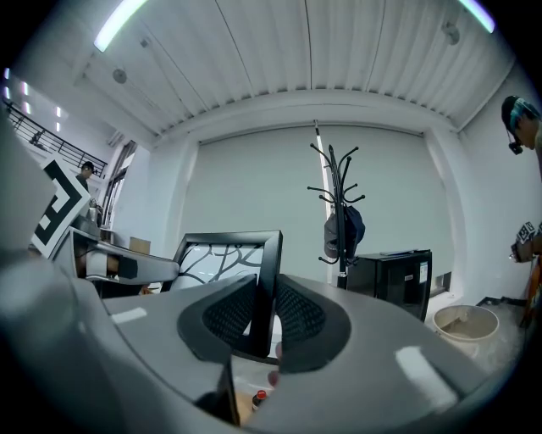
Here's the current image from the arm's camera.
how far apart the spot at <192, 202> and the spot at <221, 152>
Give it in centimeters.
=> ~73 cm
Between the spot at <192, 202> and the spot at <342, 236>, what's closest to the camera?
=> The spot at <342, 236>
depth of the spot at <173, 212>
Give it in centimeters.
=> ~130 cm
